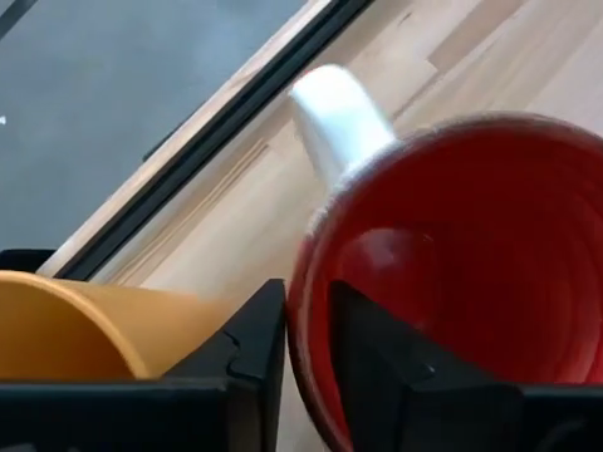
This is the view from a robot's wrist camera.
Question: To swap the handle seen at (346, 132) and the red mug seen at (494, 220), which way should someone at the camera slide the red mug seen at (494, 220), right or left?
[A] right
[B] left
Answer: B

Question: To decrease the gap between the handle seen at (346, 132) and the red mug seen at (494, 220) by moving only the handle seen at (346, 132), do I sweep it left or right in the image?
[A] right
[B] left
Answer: A

